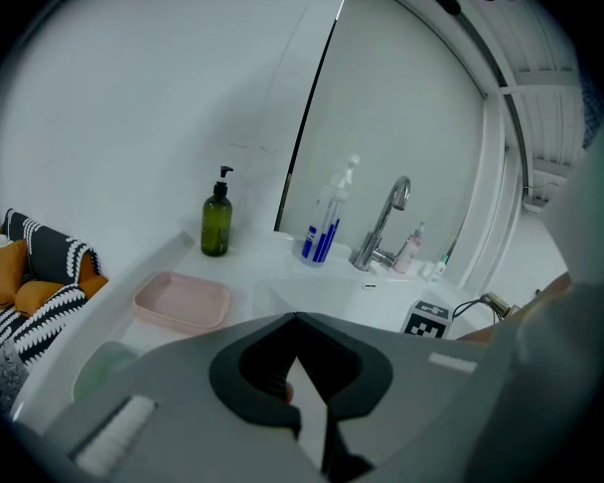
Now find how far the surface at (403, 122) is from the surface at (198, 154). (Unit: cm)
Answer:
82.5
I'd like the distance from the camera to the surface at (403, 122). (Unit: cm)
Answer:
50.8
Depth of the surface at (345, 192) from the viewer? (Unit: cm)
Answer:
29.1
